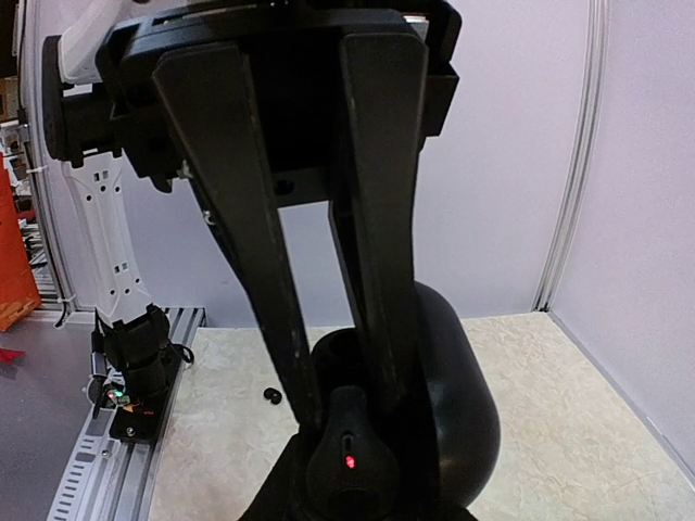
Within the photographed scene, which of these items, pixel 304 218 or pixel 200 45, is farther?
pixel 304 218

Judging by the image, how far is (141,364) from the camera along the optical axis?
1.353 ft

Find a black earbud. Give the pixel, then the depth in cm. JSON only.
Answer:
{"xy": [348, 456], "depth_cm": 6.9}

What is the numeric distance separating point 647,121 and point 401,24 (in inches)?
25.39

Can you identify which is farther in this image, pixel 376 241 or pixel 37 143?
pixel 37 143

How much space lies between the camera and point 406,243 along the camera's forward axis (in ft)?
0.224

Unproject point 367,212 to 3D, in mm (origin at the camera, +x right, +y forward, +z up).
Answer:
(3, 67, 9)

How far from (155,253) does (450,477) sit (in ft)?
2.234

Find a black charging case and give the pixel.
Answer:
(364, 365)

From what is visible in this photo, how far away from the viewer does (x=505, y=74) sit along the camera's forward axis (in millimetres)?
552

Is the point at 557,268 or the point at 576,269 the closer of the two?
the point at 576,269

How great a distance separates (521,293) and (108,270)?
0.771 metres

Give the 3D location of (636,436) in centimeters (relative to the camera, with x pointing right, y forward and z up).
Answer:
(44.1, 40.2, -27.2)

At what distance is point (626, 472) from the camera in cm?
35.0

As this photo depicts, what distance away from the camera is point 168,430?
1.346 feet

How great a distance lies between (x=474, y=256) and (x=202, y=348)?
20.79 inches

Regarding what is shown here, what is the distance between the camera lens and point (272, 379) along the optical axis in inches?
20.58

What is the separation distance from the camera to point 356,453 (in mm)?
69

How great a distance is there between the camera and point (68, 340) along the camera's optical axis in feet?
1.739
